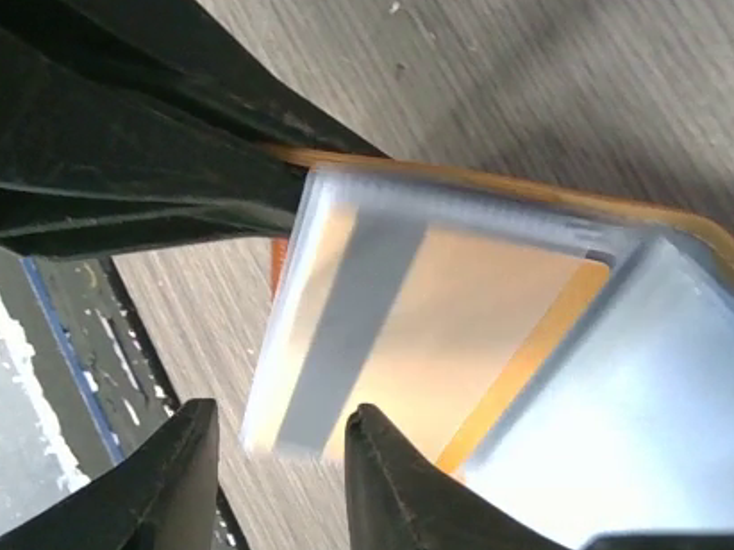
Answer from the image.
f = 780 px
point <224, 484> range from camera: 29.5 centimeters
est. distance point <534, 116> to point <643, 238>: 4.4 centimeters
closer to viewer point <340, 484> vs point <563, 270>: Point <563, 270>
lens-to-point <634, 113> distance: 16.1 centimeters
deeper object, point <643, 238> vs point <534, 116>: Point <534, 116>
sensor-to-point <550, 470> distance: 18.0 centimeters
